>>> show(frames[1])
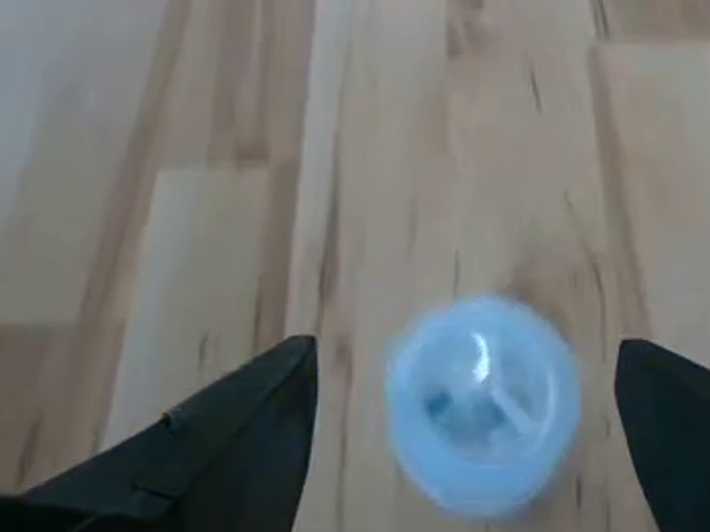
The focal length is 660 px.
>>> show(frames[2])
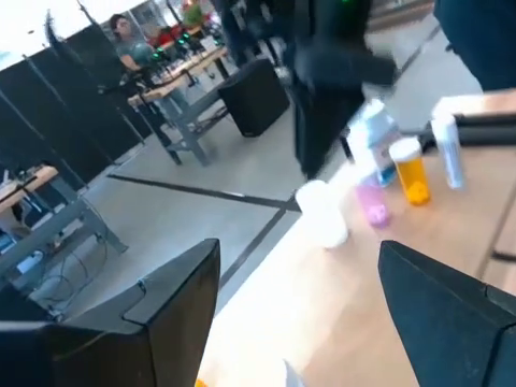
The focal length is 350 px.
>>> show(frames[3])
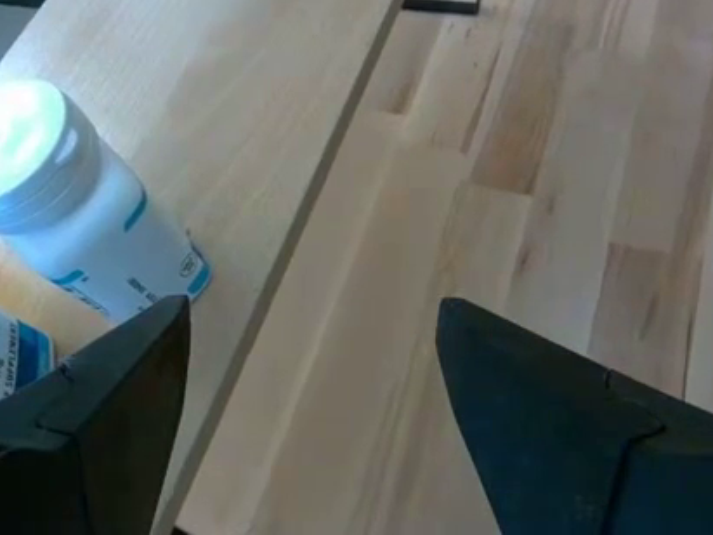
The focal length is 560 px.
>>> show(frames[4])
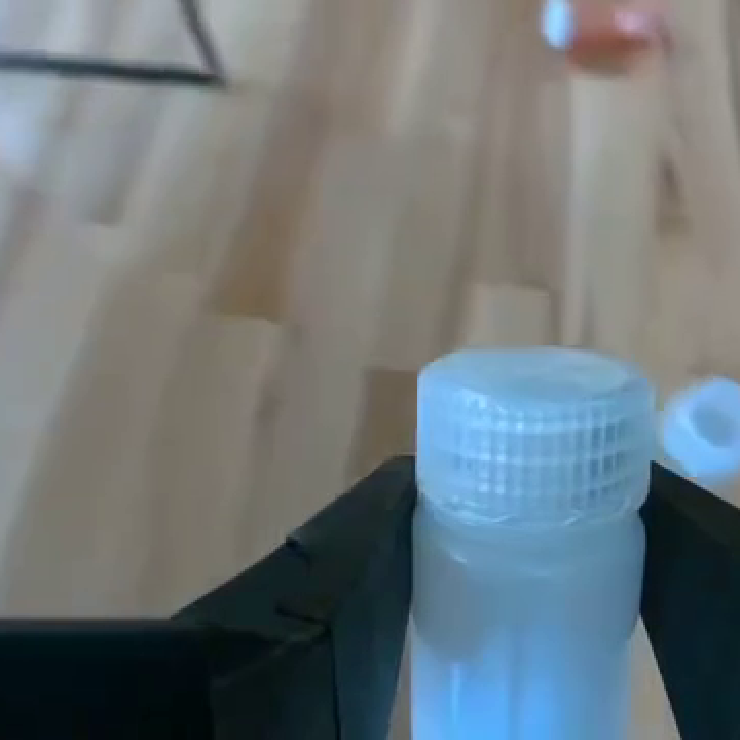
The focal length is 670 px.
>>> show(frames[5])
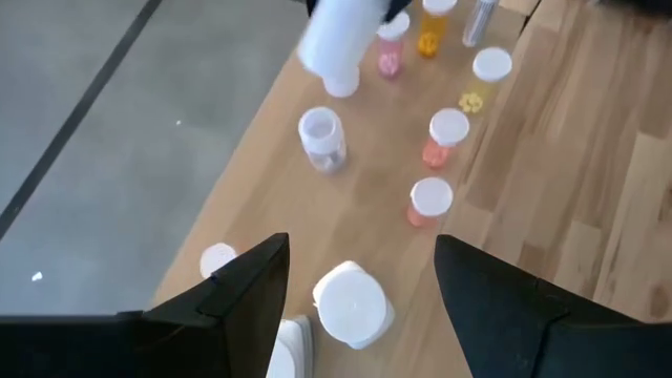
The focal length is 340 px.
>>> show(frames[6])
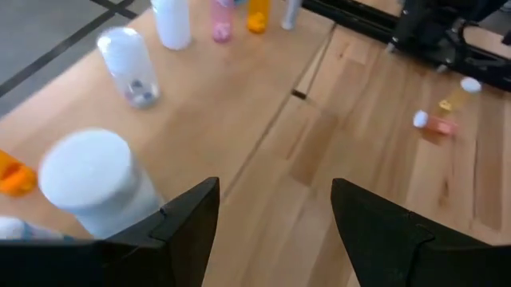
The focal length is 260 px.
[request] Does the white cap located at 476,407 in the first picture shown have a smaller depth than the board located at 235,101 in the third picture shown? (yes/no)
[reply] Yes
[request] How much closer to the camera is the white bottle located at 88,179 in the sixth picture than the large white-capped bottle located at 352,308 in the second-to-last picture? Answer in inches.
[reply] 3
